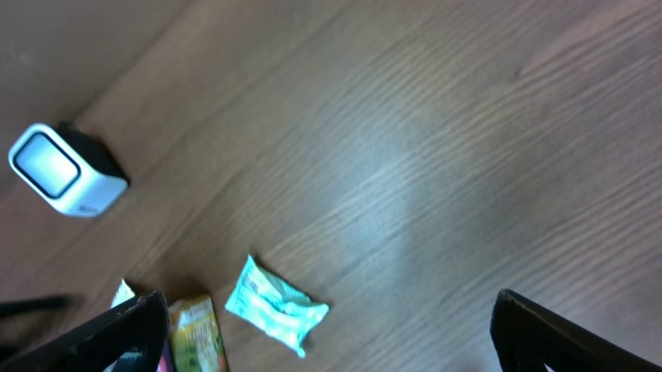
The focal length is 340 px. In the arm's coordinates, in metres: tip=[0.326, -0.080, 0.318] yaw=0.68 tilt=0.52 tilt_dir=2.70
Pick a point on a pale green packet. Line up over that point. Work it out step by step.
Pale green packet: at (265, 301)
Spot straight below the gripper: (394, 221)
Error right in the picture ≈ -0.157 m
Error up in the picture ≈ -0.102 m
Picture right, in the arm's axes = (cos(yaw), sin(yaw)) = (cos(0.68), sin(0.68)) = (0.778, 0.629)
Picture up, in the arm's axes = (-sin(yaw), cos(yaw)) = (-0.629, 0.778)
Move = error right × picture right + error up × picture up = -0.157 × (0.778, 0.629) + (-0.102) × (-0.629, 0.778) = (-0.058, -0.178) m
Goal = tip + move = (0.326, -0.080) + (-0.058, -0.178) = (0.268, -0.258) m
Length of the move = √((-0.058)² + (-0.178)²) = 0.187 m
Lined up already (within 0.02 m)? 0.187 ≥ 0.02, so no
